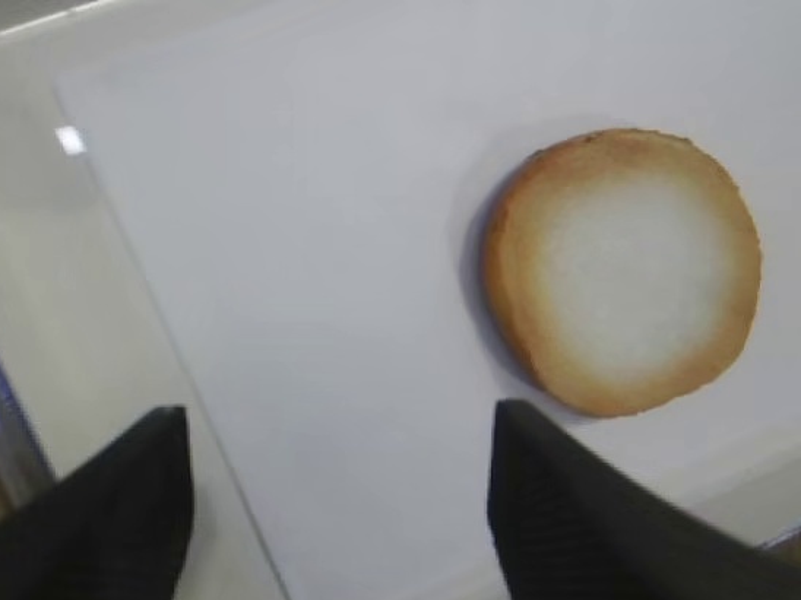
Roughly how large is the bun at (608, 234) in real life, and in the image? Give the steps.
True size ≈ 9.8 cm
Edges: (569, 140), (677, 396)
Size in pixels = √((677 - 569)² + (396 - 140)²) = 278 px
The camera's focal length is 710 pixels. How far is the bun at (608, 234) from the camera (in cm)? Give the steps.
Depth = focal length · true size / size in pixels = 710 · 9.8 / 278 = 25.0 cm
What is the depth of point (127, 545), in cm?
8.9
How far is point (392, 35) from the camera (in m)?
0.231
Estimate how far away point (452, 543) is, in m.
0.257
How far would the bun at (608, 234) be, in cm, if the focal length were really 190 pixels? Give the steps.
Depth = focal length · true size / size in pixels = 190 · 9.8 / 278 = 6.7 cm
